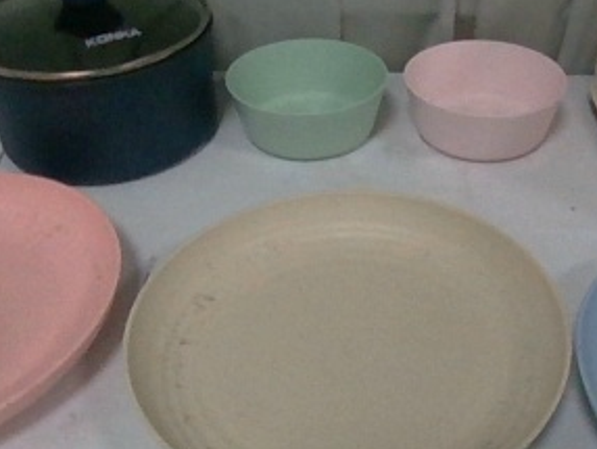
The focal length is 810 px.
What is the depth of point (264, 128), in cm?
61.0
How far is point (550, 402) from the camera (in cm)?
37.9
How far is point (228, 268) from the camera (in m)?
0.48
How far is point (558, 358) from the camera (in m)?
0.40
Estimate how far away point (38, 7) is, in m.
0.59
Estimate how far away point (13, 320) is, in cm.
46.2
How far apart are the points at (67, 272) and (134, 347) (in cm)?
10.2
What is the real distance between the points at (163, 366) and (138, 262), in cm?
10.9
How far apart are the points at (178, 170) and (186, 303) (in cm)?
15.9
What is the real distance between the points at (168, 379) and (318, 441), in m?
0.08
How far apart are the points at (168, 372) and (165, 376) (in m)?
0.004
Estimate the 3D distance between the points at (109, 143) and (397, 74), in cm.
21.5
